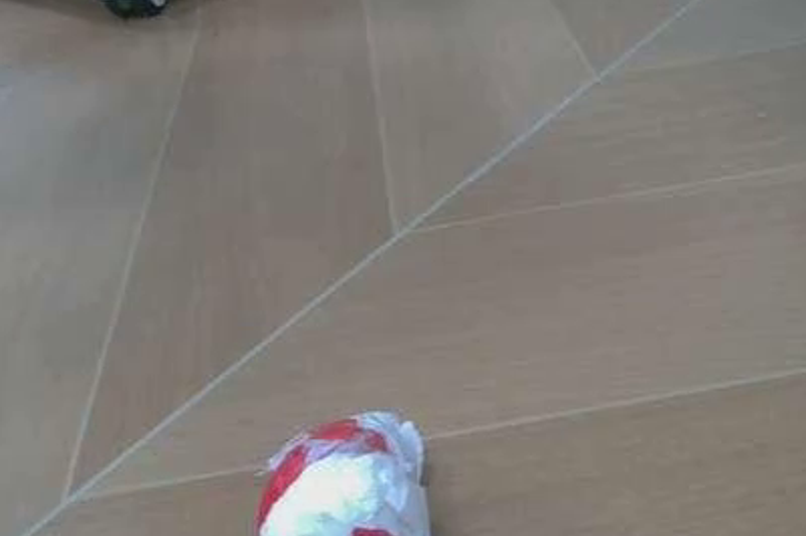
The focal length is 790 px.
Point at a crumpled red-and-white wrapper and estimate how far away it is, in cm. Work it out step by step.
Location: (345, 506)
Edge pixels: (255, 522), (427, 505)
Apparent span = √((427 - 255)² + (522 - 505)²) = 173 px
Actual span ≈ 5.3 cm
Distance from the camera = focal length × actual span / apparent span = 790 × 5.3 / 173 = 24.2 cm
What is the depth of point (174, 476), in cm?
31.0
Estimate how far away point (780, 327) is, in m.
0.327
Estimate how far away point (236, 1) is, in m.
0.690
